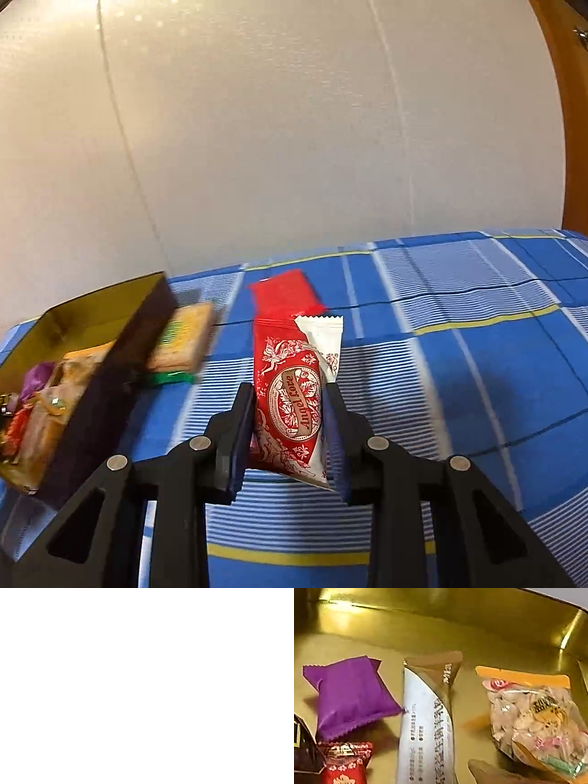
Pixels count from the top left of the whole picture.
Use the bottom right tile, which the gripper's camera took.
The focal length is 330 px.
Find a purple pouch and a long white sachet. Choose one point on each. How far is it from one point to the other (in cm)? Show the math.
Purple pouch: pixel (350, 694), depth ≈ 19.1 cm
Long white sachet: pixel (430, 770), depth ≈ 18.1 cm
Offset in the image plane ≈ 6.4 cm
Depth offset = 19.1 - 18.1 = 1.0 cm
Straight-line distance = √(offset in the image plane² + depth offset²) = √(6.4² + 1.0²) = 6.5 cm
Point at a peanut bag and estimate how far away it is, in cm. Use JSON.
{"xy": [537, 722], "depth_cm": 19.5}
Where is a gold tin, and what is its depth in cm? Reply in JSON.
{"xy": [443, 593], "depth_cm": 29.2}
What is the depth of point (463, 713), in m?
0.234
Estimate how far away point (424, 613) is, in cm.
30.7
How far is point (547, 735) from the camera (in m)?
0.189
